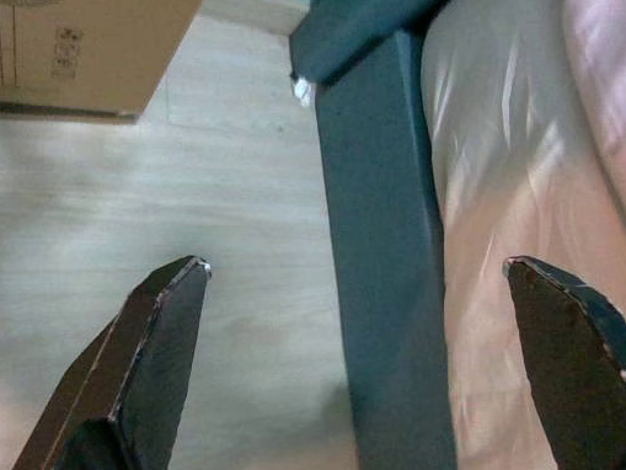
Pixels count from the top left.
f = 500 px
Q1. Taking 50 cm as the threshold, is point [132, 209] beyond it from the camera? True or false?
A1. True

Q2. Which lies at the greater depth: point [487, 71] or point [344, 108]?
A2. Point [344, 108]

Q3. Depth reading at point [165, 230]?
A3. About 63.2 cm

